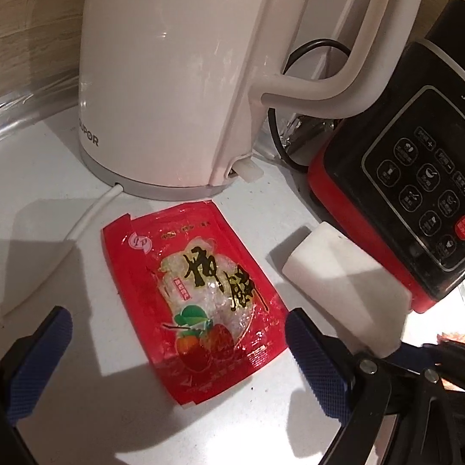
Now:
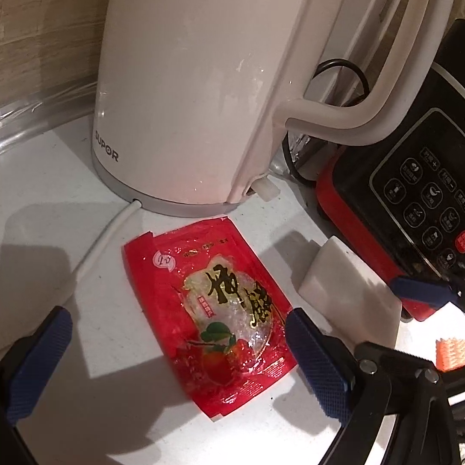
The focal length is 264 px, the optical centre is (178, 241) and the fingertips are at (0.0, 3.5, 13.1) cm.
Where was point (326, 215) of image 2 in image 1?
[319, 201]
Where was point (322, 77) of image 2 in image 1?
[308, 58]
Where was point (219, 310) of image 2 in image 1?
[195, 293]
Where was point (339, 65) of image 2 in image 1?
[327, 45]
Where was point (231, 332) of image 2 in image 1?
[207, 316]
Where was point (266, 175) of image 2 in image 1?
[248, 156]
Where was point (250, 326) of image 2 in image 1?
[229, 310]
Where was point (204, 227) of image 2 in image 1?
[185, 209]
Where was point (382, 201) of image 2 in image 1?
[376, 185]
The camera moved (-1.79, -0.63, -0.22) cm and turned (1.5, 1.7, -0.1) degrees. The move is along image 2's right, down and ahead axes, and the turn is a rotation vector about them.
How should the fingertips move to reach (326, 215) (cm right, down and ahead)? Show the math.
Same point in image 1: (319, 201)
Lens distortion: too large to triangulate
Depth ≈ 21.6 cm
Right of the camera ≈ 13.7 cm
Down from the camera ≈ -2.4 cm
From the fingertips = (right, down, depth) - fingertips = (13.7, -2.4, 21.6) - (0.0, 3.5, 13.1) = (13.7, -5.9, 8.5) cm
If I closed now, would that point be between the fingertips? no
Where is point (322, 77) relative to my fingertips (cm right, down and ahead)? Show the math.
Same point in image 1: (308, 58)
Lens distortion: too large to triangulate
Depth ≈ 16.5 cm
Right of the camera ≈ 12.0 cm
Down from the camera ≈ -13.7 cm
From the fingertips = (right, down, depth) - fingertips = (12.0, -13.7, 16.5) - (0.0, 3.5, 13.1) = (12.0, -17.2, 3.4) cm
If I closed now, would that point be between the fingertips? no
